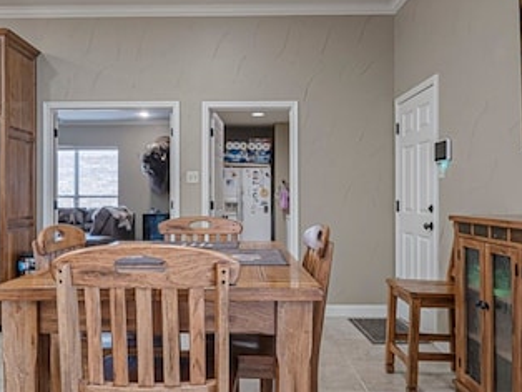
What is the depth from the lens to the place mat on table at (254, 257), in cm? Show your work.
Opposite edges: (211, 248), (279, 249)
Actual size parallel to the image plane ≈ 28.6 cm
Size in pixels = √((279 − 211)² + (249 − 248)²) = 68 px
Focal length ≈ 510 px
Distance from the camera = focal length × actual size ÷ size in pixels = 510 × 28.6 ÷ 68 = 214.5 cm
